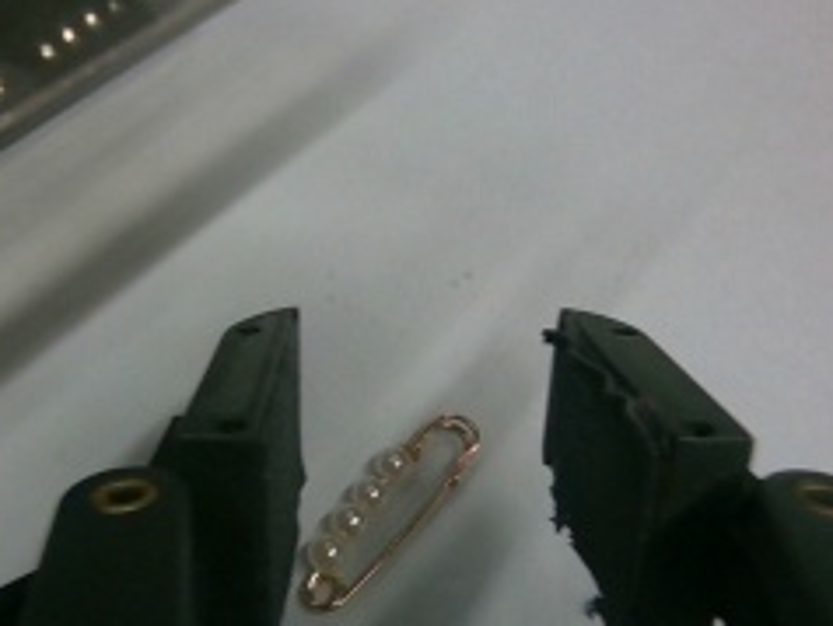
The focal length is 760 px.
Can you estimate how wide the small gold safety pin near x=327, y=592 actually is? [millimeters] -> around 11 millimeters
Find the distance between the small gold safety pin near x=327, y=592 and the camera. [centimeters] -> around 11.0 centimeters
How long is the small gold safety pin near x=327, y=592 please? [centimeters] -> around 3.8 centimeters
